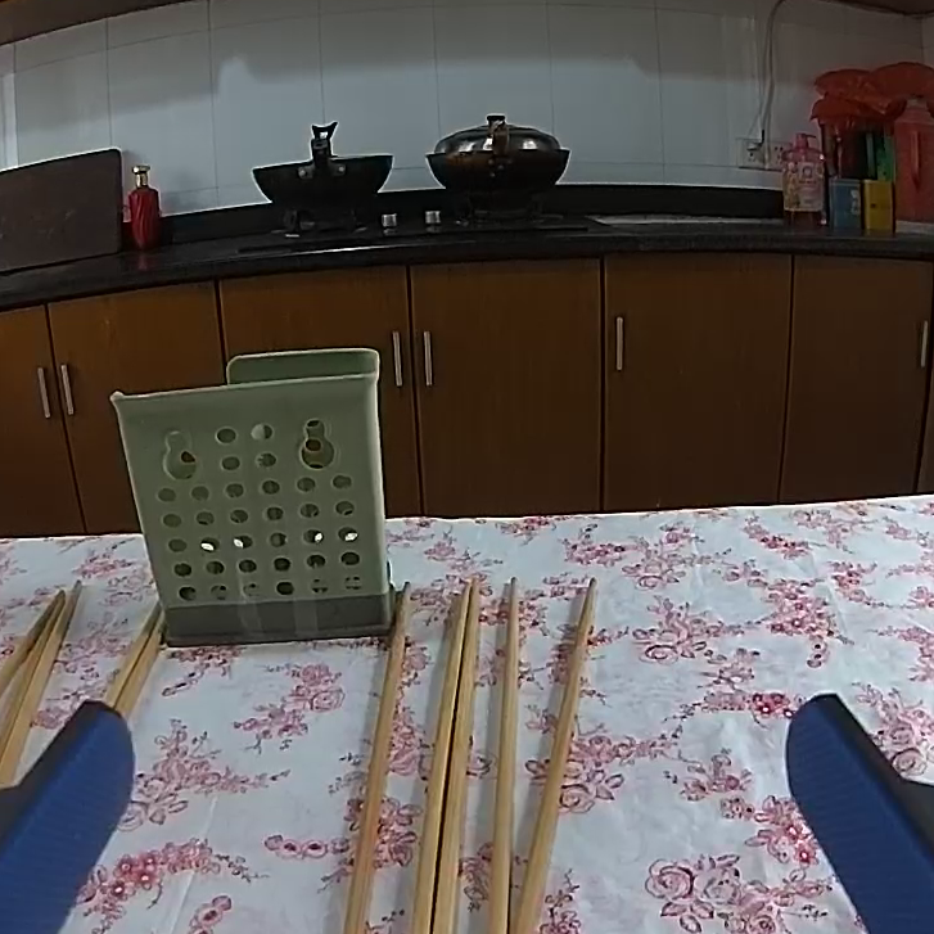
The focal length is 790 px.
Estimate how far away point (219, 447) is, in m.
0.370
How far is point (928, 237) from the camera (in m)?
1.567
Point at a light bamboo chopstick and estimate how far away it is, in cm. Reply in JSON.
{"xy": [577, 663], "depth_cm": 37.8}
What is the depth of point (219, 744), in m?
0.329
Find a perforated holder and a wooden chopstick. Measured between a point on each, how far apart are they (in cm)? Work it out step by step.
Perforated holder: at (256, 478), depth: about 38.0 cm
Wooden chopstick: at (513, 646), depth: about 39.4 cm
Offset in the image plane: about 15.3 cm
Depth offset = 39.4 - 38.0 = 1.4 cm
Total distance = sqrt(offset in the image plane^2 + depth offset^2) = sqrt(15.3^2 + 1.4^2) = 15.4 cm
